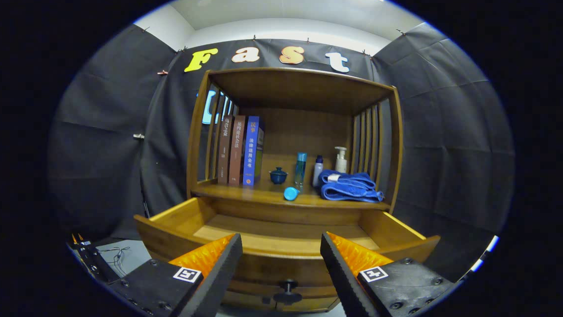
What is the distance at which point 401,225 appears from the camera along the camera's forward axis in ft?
0.795

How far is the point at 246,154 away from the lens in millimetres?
546

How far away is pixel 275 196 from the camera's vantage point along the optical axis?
418 millimetres

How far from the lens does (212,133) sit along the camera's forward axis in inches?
18.59

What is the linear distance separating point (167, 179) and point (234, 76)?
104.2 cm

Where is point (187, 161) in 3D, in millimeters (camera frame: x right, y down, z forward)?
(-232, 3, 355)

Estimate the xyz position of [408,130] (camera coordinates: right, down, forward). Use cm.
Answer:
(81.5, -23.1, 79.6)

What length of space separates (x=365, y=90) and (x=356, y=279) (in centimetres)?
52.3

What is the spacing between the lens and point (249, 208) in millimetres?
444

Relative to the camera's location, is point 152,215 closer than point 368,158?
No

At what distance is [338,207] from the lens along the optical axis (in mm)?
350

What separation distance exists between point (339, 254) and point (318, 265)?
69 mm

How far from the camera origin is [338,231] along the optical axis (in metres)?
0.394

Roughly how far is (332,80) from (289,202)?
0.393 meters

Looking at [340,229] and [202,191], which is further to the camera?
[340,229]

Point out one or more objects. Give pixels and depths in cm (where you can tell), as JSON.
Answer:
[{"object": "blue folded towel", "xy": [349, 189], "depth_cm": 39.6}, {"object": "dark blue lidded cup", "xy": [278, 176], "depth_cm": 59.3}, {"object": "white pump bottle", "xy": [341, 159], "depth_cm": 60.7}, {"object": "small spray bottle", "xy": [318, 171]}, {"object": "dark round knob", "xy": [288, 287], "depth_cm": 13.0}, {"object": "countertop", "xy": [239, 191], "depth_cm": 43.6}]

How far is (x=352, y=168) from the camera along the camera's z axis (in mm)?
659

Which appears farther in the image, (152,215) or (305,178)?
(152,215)
